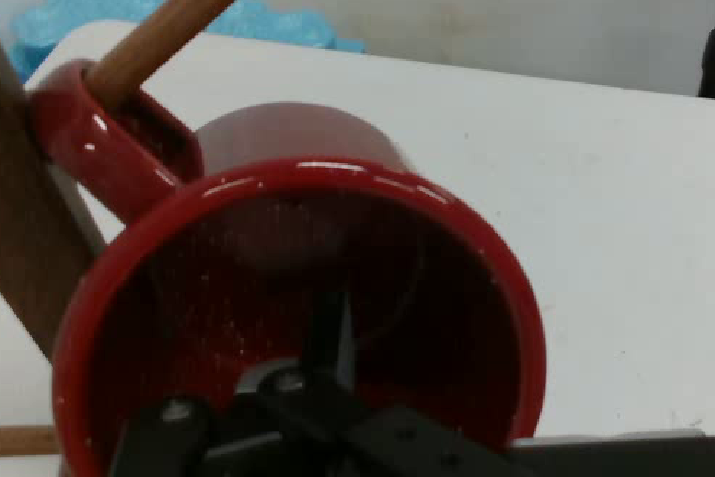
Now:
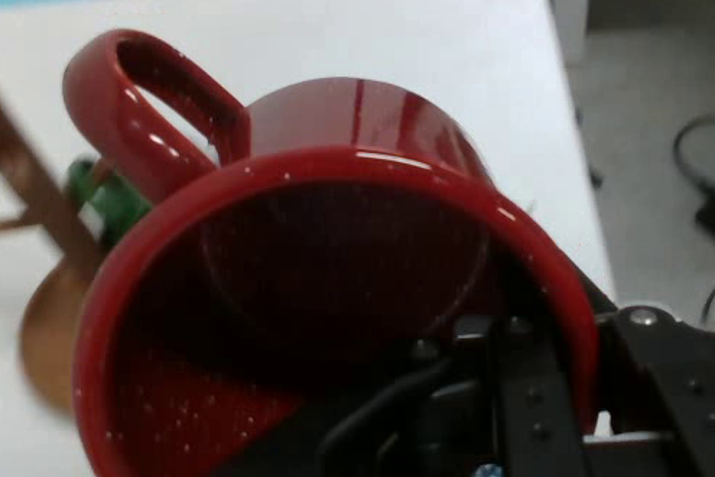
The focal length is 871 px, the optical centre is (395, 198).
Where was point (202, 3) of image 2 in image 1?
[441, 93]
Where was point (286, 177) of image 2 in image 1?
moved
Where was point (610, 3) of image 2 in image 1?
out of view
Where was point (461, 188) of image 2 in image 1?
moved
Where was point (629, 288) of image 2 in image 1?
out of view
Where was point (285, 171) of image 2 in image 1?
moved
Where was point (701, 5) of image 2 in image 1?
out of view
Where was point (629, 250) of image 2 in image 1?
out of view
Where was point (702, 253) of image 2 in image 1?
out of view
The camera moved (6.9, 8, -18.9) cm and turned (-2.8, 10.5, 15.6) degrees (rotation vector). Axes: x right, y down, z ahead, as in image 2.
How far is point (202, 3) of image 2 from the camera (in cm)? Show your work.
Match in image 1: (441, 93)
Lens distortion: small
With the camera's turn undone = (441, 93) rotated by (2.8, -10.5, -15.6) degrees = (246, 62)
Shift in y = 62 - 3 = 59 px
Pixels from centre = 62 - 198 = -136 px
Depth = (focal length × move down - pixels from centre × move ahead) / shift = (871 × 8 - (-136) × (-18.9)) / 59 = (6968 - 2570.4) / 59 = 4397.6 / 59 = 74.5 cm
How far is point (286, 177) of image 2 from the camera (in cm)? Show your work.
Match in image 1: it moved, so can't triangulate
Estimated depth ≈ 13.8 cm
